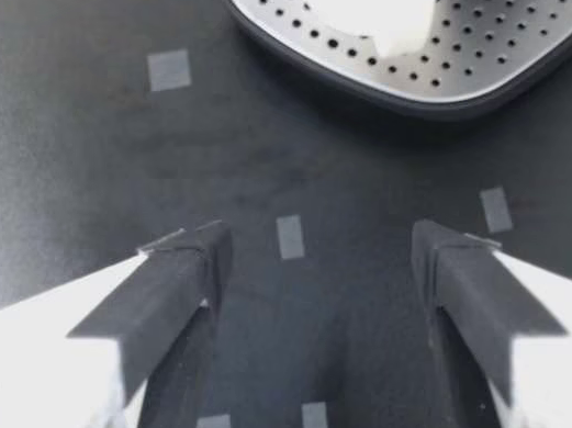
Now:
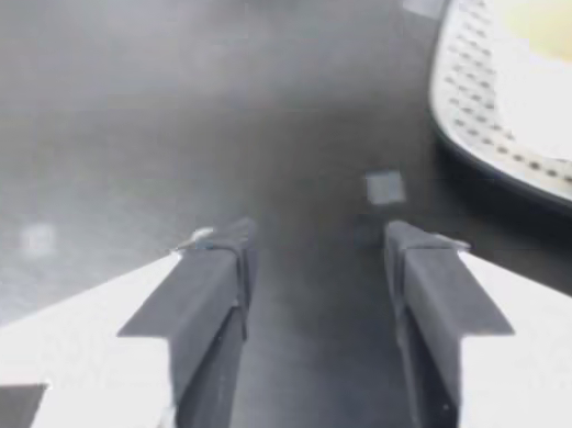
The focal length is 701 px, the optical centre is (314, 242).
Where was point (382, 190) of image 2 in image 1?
[166, 73]
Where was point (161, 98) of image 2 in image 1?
out of view
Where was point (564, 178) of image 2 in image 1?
[367, 60]
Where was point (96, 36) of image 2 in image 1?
out of view
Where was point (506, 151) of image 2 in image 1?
[301, 25]
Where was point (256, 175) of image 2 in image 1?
[13, 55]
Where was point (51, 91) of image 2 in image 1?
out of view
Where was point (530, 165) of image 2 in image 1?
[329, 43]
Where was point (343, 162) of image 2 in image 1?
[120, 39]
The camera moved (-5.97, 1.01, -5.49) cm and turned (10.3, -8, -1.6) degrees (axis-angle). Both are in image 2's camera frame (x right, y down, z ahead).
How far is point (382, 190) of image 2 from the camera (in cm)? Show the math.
Match in image 1: (166, 73)
Lens distortion: small
Corrected for the turn = (166, 73) rotated by (-10.3, 8, 1.6) degrees = (272, 202)
Disparity in x = 272 - 382 = -110 px
Pixels from centre = 272 - 314 = -42 px
Depth = (focal length * move right - pixels from centre * move ahead) / disparity = (701 * (-5.97) - (-42) * (-5.49)) / (-110) = (-4184.97 - 230.58) / (-110) = -4415.55 / (-110) = 40.1 cm
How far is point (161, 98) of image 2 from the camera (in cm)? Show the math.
Match in image 1: out of view, so can't triangulate
Estimated depth ~ 45.7 cm
